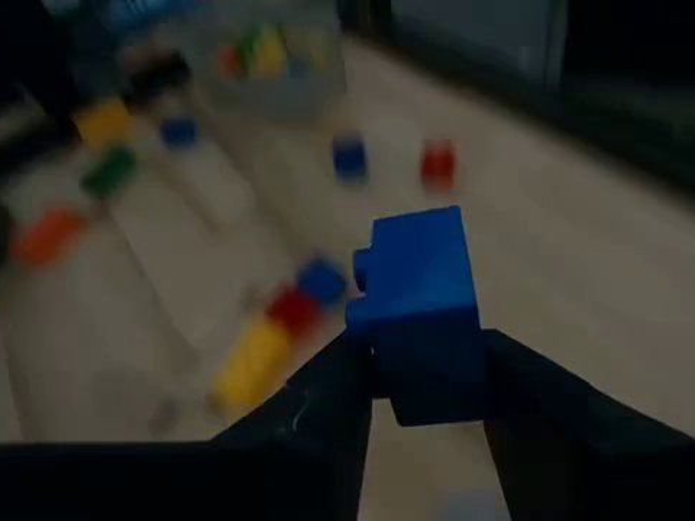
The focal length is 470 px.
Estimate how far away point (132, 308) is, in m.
0.428
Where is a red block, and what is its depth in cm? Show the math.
Pixel: (294, 310)
Edge pixels: (278, 295), (313, 328)
Apparent span = sqrt((313 - 278)**2 + (328 - 295)**2) = 48 px
True span ~ 3.8 cm
Distance = focal length * true span / apparent span = 470 * 3.8 / 48 = 37.2 cm
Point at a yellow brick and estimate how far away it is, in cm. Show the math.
Pixel: (104, 120)
Edge pixels: (80, 133), (130, 113)
Apparent span = sqrt((130 - 80)**2 + (133 - 113)**2) = 54 px
True span ~ 6.7 cm
Distance = focal length * true span / apparent span = 470 * 6.7 / 54 = 58.3 cm
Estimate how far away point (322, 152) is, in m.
0.513
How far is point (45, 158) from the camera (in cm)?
61.2
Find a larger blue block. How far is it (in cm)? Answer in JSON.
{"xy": [413, 316], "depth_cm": 8.4}
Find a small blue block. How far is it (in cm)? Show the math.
Pixel: (319, 281)
Edge pixels: (311, 297), (334, 265)
Apparent span = sqrt((334 - 311)**2 + (297 - 265)**2) = 39 px
True span ~ 3.3 cm
Distance = focal length * true span / apparent span = 470 * 3.3 / 39 = 39.8 cm
